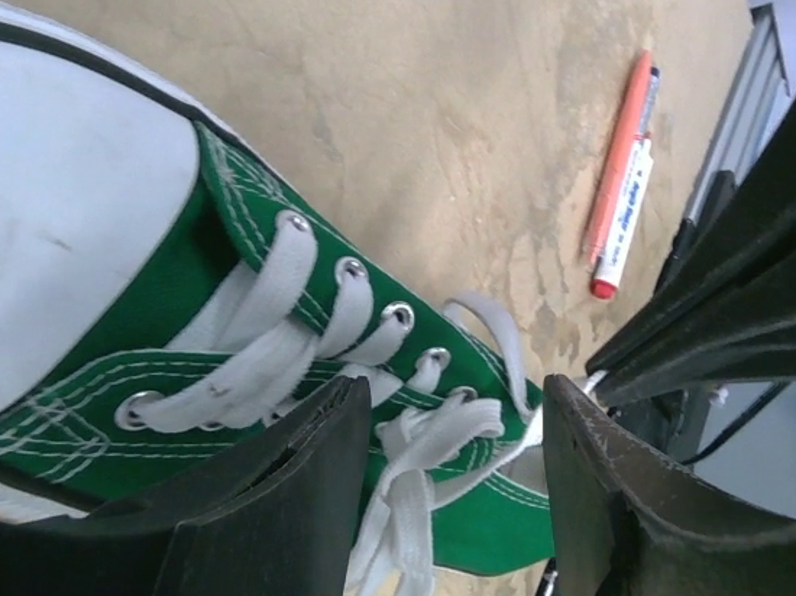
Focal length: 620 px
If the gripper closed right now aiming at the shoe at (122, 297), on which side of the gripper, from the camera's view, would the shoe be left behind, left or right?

left

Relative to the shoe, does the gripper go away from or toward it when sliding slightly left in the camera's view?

toward

